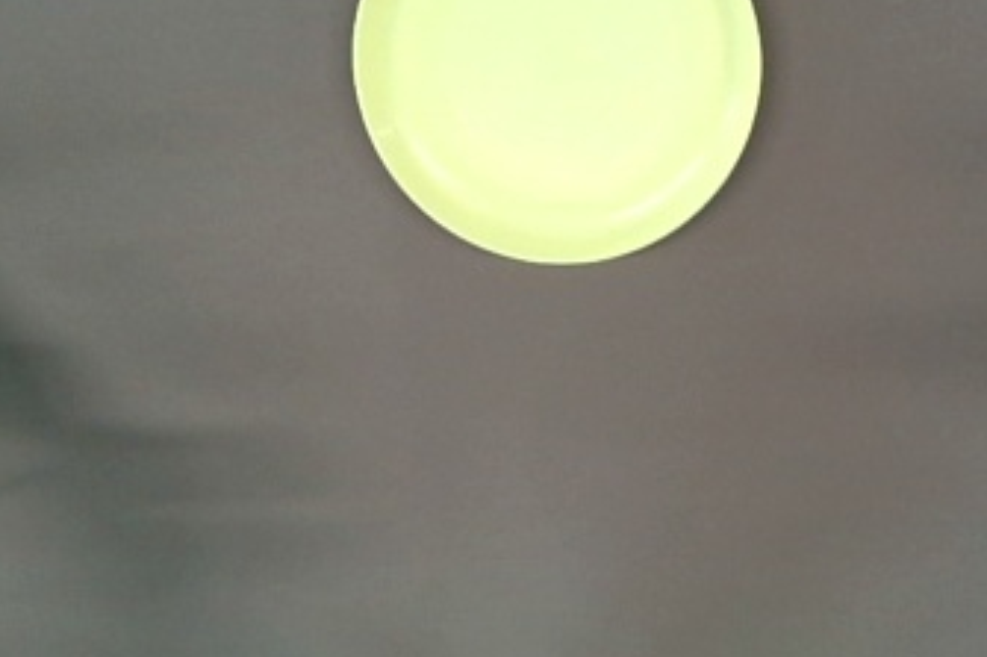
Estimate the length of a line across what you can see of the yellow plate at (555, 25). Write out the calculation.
Actual size ≈ 18.4 cm
Edges: (355, 58), (758, 58)
Size in pixels = 758 - 355 = 403 px
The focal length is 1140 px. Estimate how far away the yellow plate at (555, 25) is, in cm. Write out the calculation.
Distance = focal length * actual size / size in pixels = 1140 * 18.4 / 403 = 52.0 cm
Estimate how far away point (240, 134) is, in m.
0.552
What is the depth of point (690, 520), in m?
0.626
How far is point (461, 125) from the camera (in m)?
0.543
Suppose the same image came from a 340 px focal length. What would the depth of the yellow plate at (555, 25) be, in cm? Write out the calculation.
Distance = focal length * actual size / size in pixels = 340 * 18.4 / 403 = 15.5 cm
